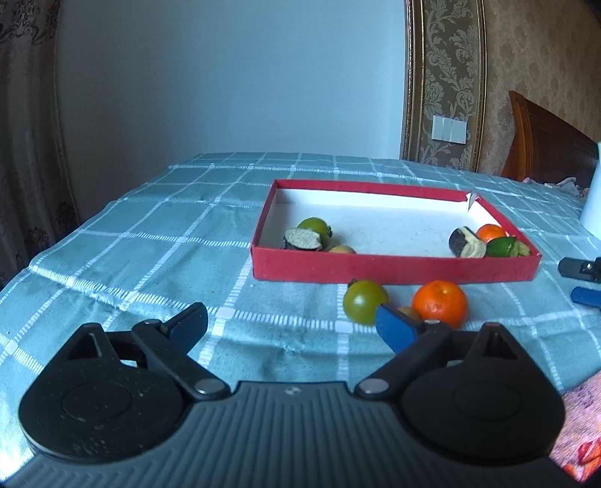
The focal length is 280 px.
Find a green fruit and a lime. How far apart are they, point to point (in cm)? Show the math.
Green fruit: at (314, 226), depth ≈ 26.4 cm
Lime: at (502, 246), depth ≈ 22.6 cm
Offset across the image ≈ 19.3 cm
Depth offset = 26.4 − 22.6 = 3.8 cm
Total distance = √(offset across the image² + depth offset²) = √(19.3² + 3.8²) = 19.7 cm
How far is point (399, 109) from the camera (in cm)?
83.2
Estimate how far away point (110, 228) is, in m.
0.330
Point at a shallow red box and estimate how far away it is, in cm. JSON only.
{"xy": [394, 266], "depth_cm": 22.2}
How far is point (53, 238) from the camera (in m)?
0.723
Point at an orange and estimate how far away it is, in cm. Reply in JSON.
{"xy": [440, 303], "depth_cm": 17.3}
